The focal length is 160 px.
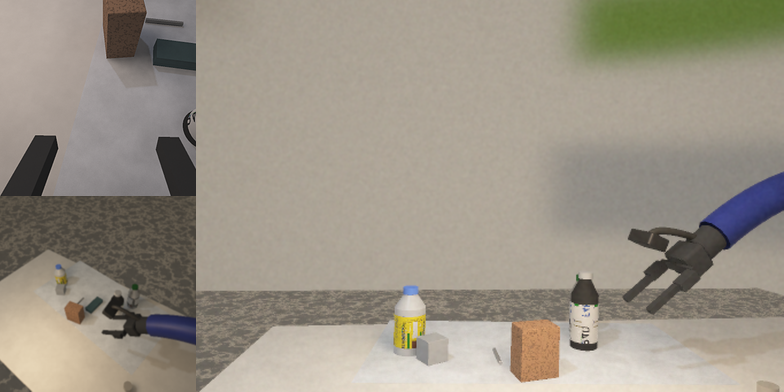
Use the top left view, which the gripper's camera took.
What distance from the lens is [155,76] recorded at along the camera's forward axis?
0.851 ft

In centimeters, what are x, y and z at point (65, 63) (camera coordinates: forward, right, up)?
(27.4, -5.4, 5.8)

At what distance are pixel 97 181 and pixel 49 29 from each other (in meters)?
0.265

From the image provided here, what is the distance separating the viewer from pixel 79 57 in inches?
10.92

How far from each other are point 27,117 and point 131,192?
17.5 centimetres

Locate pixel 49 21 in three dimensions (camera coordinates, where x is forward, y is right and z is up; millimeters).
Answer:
(309, -91, 143)

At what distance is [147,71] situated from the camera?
0.263 m

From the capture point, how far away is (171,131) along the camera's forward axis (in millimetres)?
226

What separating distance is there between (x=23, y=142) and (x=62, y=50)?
0.159 metres

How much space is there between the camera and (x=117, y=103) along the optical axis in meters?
0.244

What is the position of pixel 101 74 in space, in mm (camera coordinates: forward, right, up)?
(264, 7, 39)

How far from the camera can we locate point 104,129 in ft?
0.755

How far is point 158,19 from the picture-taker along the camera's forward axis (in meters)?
0.295

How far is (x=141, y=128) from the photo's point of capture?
0.229 m

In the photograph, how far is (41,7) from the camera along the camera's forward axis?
322 millimetres

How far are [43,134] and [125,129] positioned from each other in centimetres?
11.5

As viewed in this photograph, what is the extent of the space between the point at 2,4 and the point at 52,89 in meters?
0.214

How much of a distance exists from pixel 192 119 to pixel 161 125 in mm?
42
